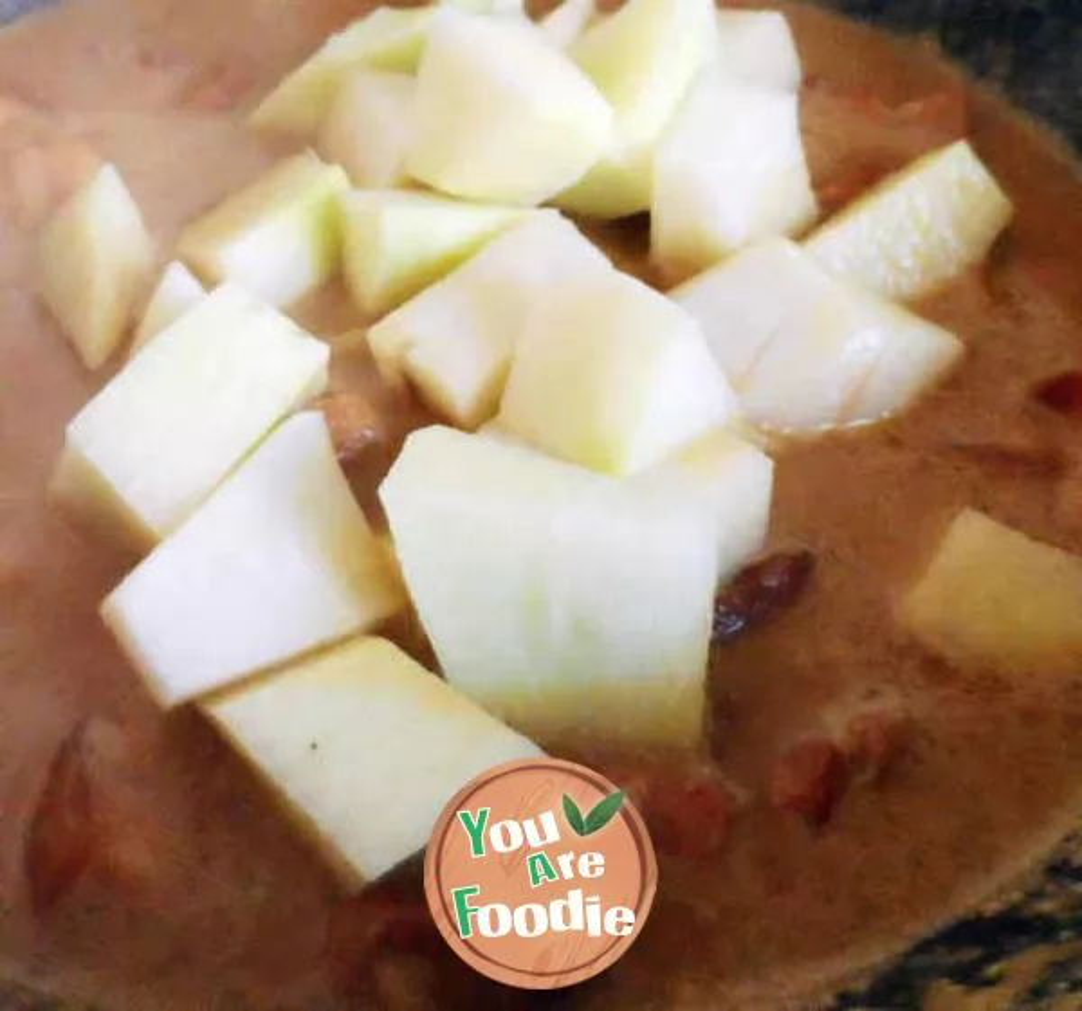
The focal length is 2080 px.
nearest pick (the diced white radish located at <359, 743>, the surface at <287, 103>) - the diced white radish located at <359, 743>
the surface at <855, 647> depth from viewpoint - 27.1 cm
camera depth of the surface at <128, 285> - 31.1 cm
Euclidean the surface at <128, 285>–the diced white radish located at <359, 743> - 9.6 cm
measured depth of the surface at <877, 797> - 25.7 cm
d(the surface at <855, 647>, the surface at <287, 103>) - 13.9 cm
